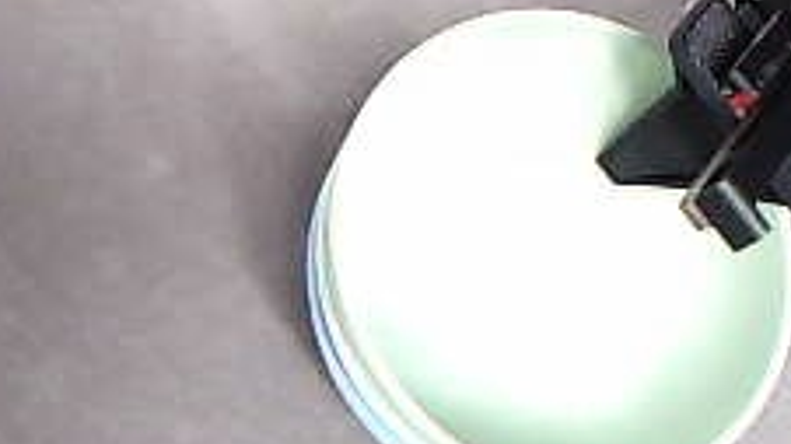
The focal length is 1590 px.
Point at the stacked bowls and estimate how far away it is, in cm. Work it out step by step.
Position in the image: (544, 281)
Edge pixels: (352, 408), (656, 189)
Size in pixels = sqrt((656 - 352)^2 + (408 - 189)^2) = 375 px
True size: about 11.0 cm
Depth = focal length * true size / size in pixels = 1590 * 11.0 / 375 = 46.6 cm
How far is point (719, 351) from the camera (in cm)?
44.4
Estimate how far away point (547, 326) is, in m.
0.456
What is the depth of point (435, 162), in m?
0.460
